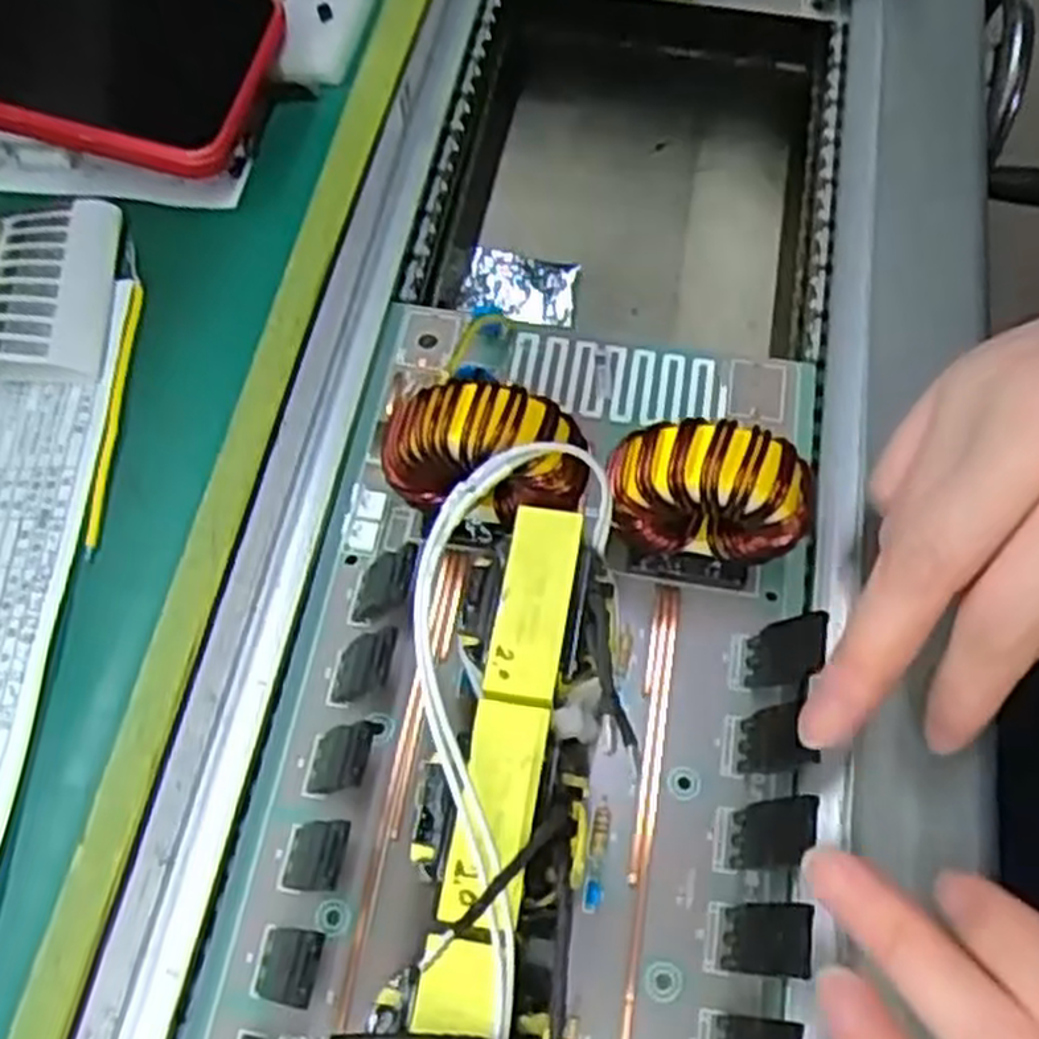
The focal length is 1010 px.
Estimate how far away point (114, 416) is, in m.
0.290
